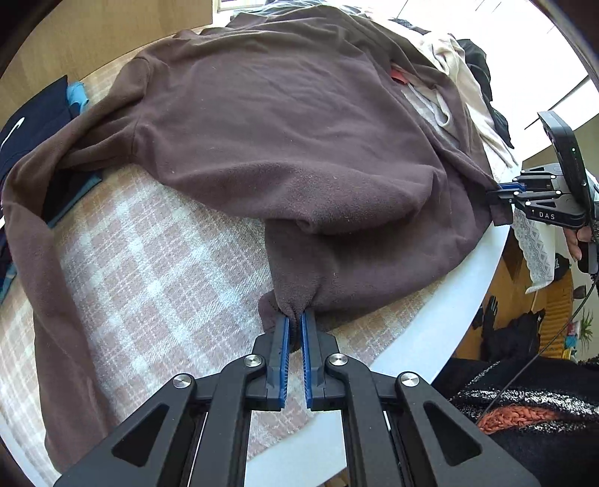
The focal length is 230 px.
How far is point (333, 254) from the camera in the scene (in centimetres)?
12.9

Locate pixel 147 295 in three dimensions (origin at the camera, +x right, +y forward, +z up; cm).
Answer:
(-11.8, 15.4, -3.4)

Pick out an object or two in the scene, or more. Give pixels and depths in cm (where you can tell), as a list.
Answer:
- white table (441, 311)
- navy garment (33, 131)
- checked cloth (150, 270): 15.9 cm

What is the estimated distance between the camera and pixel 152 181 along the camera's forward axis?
0.16m

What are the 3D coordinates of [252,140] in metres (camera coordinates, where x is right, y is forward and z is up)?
(-0.034, 0.162, 0.086)

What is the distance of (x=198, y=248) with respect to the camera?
6.72 inches

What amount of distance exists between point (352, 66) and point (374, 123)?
98mm

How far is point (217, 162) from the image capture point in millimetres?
151

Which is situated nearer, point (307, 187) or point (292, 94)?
point (307, 187)

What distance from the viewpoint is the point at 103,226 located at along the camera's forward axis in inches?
6.14

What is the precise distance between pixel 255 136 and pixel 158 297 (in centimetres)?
14.7

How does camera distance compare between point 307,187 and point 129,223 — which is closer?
point 307,187

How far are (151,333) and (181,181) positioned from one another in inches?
4.66

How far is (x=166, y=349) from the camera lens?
0.15m

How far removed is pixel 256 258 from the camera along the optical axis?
0.18m

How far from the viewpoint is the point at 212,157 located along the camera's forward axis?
0.15m

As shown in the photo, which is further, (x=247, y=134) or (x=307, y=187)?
(x=247, y=134)
